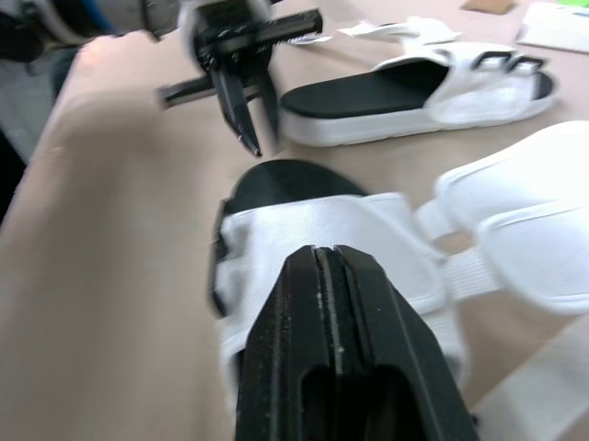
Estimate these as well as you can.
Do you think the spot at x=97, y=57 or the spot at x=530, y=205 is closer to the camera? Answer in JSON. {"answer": "spot at x=530, y=205"}
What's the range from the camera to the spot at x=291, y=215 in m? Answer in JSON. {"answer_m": 0.152}
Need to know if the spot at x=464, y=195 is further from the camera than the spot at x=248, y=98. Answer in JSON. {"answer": false}
